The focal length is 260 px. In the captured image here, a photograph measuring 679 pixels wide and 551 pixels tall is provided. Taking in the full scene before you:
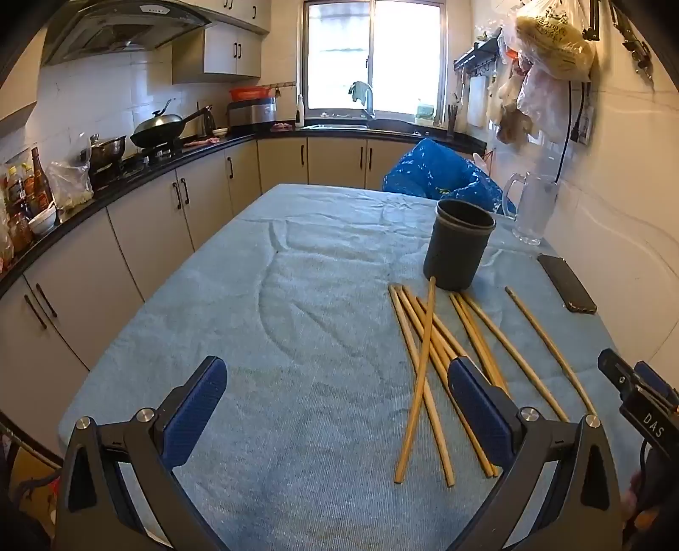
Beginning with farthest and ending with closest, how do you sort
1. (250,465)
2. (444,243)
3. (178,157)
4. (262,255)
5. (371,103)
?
1. (371,103)
2. (178,157)
3. (262,255)
4. (444,243)
5. (250,465)

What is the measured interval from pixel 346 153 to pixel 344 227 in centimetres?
118.7

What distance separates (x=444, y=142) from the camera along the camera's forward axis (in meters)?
1.275

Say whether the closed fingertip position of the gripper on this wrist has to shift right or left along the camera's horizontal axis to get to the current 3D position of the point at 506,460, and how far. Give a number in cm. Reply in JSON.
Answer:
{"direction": "right", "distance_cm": 5.1}

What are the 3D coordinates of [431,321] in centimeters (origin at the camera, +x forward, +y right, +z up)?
(26.1, 9.9, -4.1)

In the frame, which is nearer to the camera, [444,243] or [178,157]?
[444,243]

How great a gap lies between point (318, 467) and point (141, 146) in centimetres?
150.2

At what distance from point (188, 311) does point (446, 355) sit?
29.1 cm

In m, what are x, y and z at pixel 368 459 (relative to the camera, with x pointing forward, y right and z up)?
(0.162, 0.023, -0.133)

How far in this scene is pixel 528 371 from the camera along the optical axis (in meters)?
0.213

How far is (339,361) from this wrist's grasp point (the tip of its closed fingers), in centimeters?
11.4

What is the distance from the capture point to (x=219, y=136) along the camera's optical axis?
1.417 metres

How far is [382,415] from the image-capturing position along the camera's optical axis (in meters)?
0.193

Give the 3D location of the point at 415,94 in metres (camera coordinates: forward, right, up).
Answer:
(1.577, 0.603, 1.461)

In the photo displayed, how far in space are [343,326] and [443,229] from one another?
16.4 centimetres

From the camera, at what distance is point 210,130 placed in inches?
56.92

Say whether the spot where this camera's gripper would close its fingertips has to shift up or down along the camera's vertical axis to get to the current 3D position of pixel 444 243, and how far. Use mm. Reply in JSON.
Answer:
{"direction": "up", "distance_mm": 83}

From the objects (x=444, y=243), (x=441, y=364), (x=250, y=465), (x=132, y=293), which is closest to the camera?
(x=250, y=465)

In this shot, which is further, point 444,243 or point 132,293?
point 132,293

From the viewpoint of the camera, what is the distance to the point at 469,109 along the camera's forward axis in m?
1.316

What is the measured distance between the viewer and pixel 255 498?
0.130m

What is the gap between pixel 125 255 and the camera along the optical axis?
2.399 feet

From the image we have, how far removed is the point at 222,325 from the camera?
26.3 cm

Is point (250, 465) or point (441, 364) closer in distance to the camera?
point (250, 465)

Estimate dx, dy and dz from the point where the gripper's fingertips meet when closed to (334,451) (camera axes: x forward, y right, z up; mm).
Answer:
(37, -3, -93)

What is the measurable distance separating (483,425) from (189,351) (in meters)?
0.260

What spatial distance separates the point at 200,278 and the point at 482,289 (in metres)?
0.395
